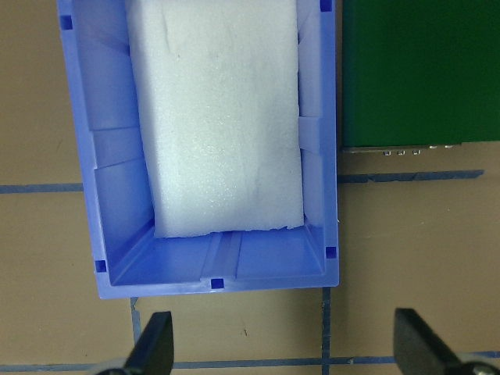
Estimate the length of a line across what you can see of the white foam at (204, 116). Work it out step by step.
True size ~ 16.7 cm
Edges: (140, 119), (297, 113)
Size in pixels = sqrt((297 - 140)**2 + (119 - 113)**2) = 157 px
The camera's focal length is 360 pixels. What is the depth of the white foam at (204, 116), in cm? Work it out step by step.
Distance from the camera = focal length * true size / size in pixels = 360 * 16.7 / 157 = 38.3 cm
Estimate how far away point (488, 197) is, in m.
0.437
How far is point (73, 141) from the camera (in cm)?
41.8
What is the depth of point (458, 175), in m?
0.427
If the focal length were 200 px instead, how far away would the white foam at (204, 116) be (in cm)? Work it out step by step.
Distance from the camera = focal length * true size / size in pixels = 200 * 16.7 / 157 = 21.3 cm
